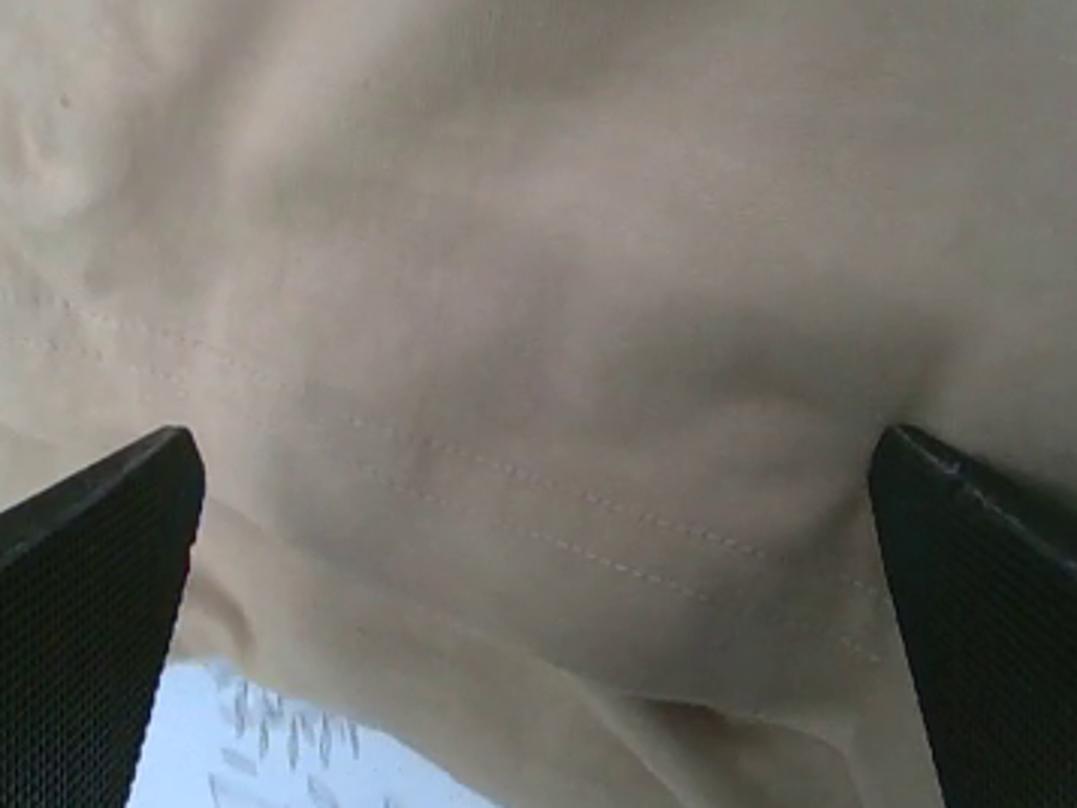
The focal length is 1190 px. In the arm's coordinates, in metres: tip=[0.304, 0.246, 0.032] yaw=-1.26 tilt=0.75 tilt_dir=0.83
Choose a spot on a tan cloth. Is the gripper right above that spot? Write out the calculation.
Tan cloth: at (601, 40)
Going straight down, the gripper lands at: (574, 426)
Gap right in the image ≈ 0.003 m
Gap up in the image ≈ 0.051 m
Image right, in the arm's axes = (cos(yaw), sin(yaw)) = (cos(-1.26), sin(-1.26)) = (0.306, -0.952)
Image up, in the arm's axes = (-sin(yaw), cos(yaw)) = (0.952, 0.306)
Move = gap right × image right + gap up × image up = 0.003 × (0.306, -0.952) + 0.051 × (0.952, 0.306) = (0.049, 0.013) m
New position = tip + move = (0.304, 0.246) + (0.049, 0.013) = (0.353, 0.259) m
Distance to move = √(0.049² + 0.013²) = 0.051 m
Lined up (within 0.02 m)? 0.051 ≥ 0.02, so no
